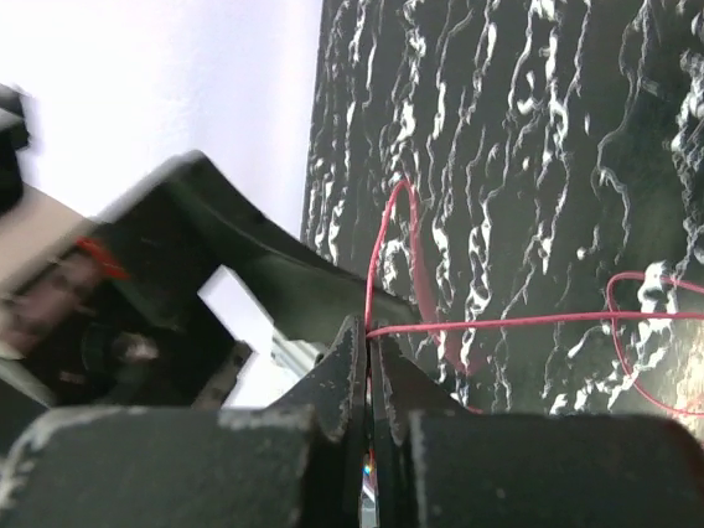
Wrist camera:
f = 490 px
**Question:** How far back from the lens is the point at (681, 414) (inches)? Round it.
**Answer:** 12 inches

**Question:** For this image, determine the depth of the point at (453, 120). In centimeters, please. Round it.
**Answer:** 47 centimeters

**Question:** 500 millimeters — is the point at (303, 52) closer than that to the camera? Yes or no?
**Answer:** no

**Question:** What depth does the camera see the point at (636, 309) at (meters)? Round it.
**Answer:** 0.32 meters

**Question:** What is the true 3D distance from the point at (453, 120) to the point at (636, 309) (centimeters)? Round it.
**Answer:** 25 centimeters

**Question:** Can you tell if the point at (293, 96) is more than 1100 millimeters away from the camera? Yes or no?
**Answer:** no

